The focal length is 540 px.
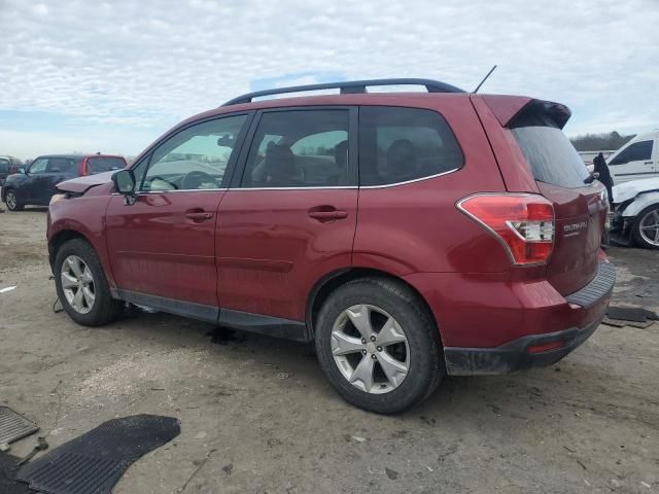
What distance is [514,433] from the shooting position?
9.77 ft

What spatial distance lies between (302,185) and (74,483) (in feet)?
6.53

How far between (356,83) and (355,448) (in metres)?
2.17

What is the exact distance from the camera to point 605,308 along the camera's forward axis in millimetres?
3258

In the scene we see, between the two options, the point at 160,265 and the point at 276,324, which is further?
the point at 160,265

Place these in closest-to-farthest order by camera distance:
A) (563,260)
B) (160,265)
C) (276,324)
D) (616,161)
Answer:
(563,260)
(276,324)
(160,265)
(616,161)

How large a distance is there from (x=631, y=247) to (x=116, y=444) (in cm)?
876

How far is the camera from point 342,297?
10.4 feet

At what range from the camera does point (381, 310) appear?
9.87 feet

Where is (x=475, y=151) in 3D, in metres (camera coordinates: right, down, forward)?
(0.76, -0.50, 2.83)

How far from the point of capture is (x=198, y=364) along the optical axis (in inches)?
156

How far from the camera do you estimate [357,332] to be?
324cm

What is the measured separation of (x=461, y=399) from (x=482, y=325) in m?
0.86

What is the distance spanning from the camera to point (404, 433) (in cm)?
297

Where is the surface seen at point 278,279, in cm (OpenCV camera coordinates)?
(-32, 21, 344)

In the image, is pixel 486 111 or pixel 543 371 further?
pixel 543 371

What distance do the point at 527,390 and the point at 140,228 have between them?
302cm

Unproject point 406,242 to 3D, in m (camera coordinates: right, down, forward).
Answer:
(0.41, -0.02, 2.88)

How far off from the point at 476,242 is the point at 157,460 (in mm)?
1948

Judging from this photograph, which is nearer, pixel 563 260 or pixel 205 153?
pixel 563 260

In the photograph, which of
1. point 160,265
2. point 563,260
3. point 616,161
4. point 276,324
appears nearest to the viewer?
point 563,260

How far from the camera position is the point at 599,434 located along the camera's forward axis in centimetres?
295

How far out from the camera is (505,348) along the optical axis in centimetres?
272
